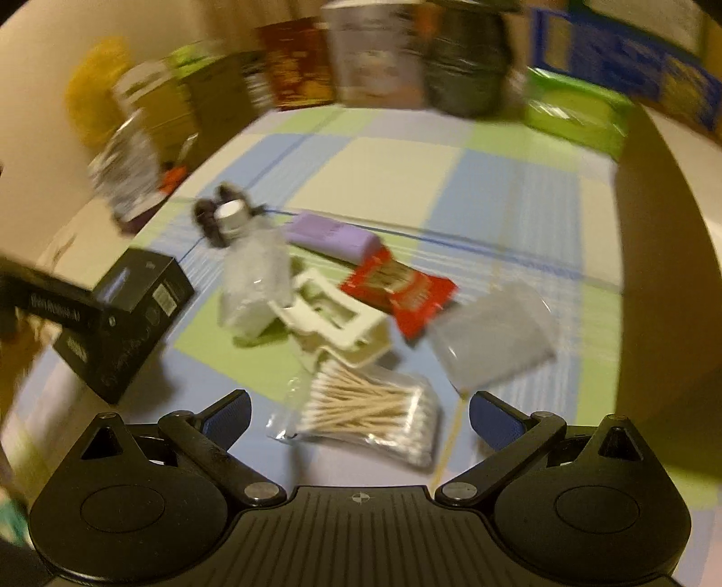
Where in the image can you see the red packet?
=> (402, 289)
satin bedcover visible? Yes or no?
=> no
Locate the frosted plastic case and estimate the distance from the camera (inches).
=> (492, 343), 7.4 inches
Give the depth of point (302, 281) relative to the camera.
=> about 9.0 inches
please estimate depth for the cream hair clip
=> about 8.1 inches
